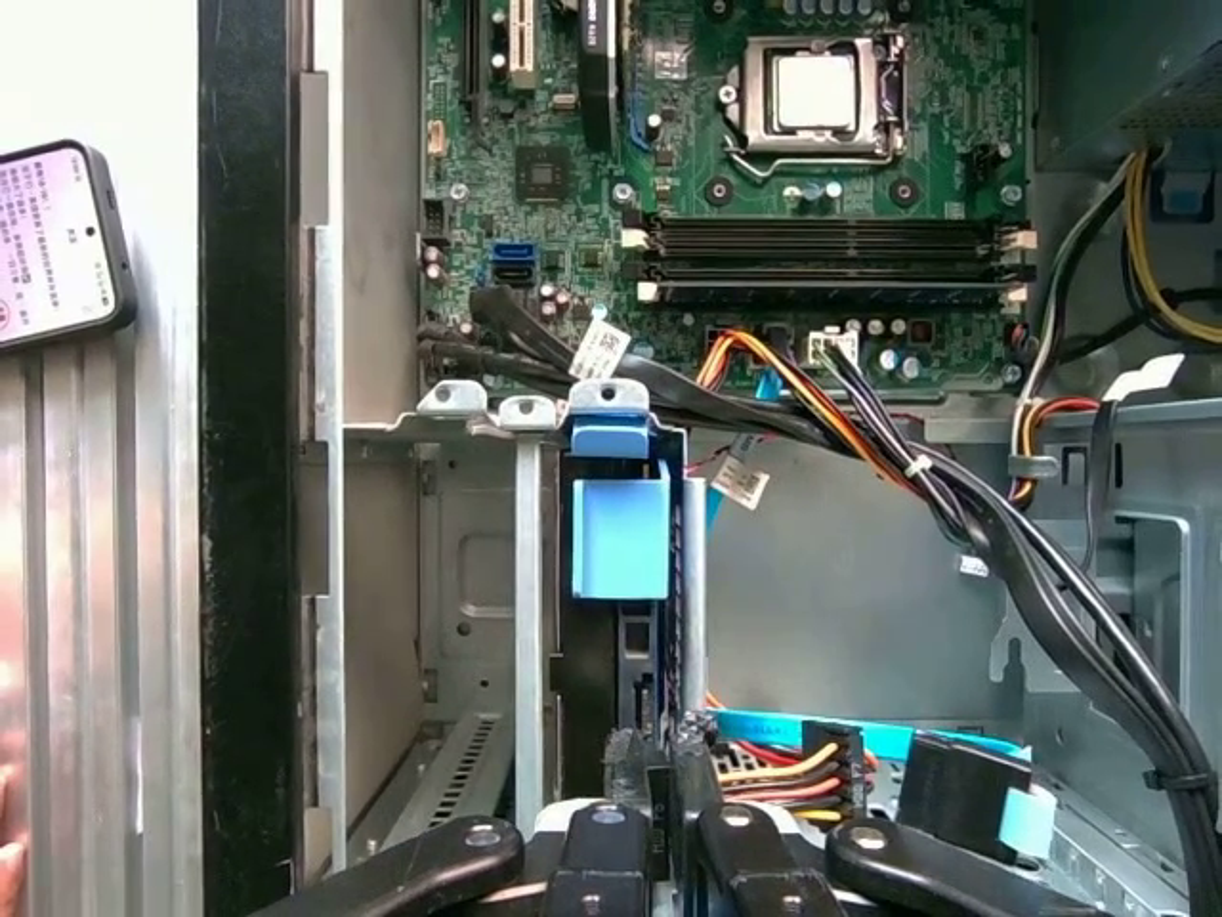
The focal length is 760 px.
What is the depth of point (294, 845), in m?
0.150
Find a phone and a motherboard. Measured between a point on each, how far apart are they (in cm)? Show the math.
Phone: at (58, 239), depth: about 30.9 cm
Motherboard: at (764, 172), depth: about 30.1 cm
Gap in the image plane: about 29.2 cm
Depth gap = 30.9 - 30.1 = 0.8 cm
Total distance = sqrt(gap in the image plane^2 + depth gap^2) = sqrt(29.2^2 + 0.8^2) = 29.2 cm
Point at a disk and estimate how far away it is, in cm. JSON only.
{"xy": [621, 535], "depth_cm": 16.5}
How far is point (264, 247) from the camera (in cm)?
14.8
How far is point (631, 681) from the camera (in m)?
0.170
